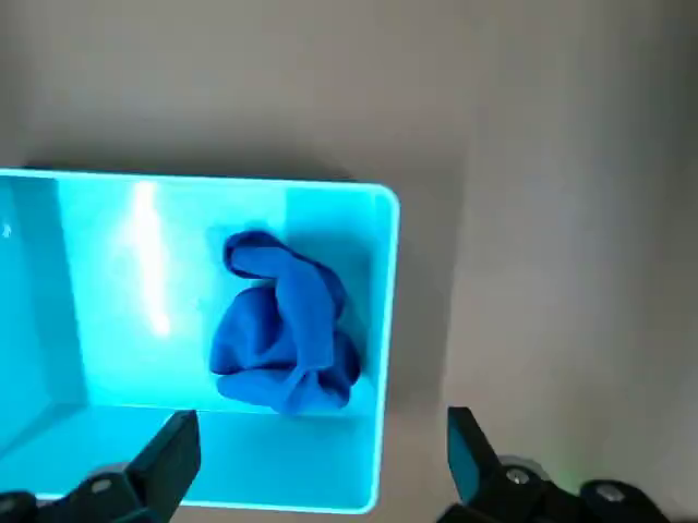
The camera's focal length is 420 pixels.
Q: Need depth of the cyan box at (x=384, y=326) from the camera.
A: The cyan box at (x=384, y=326) sits about 27.1cm away.
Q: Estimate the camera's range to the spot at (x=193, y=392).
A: About 39.4cm.
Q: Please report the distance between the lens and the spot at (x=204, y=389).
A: The spot at (x=204, y=389) sits about 39.3cm away.
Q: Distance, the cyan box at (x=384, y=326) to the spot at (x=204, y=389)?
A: Around 21.4cm, point to point.
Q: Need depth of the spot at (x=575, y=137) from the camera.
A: Depth: 33.3cm.
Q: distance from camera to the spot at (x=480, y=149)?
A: It's roughly 33.7cm from the lens.
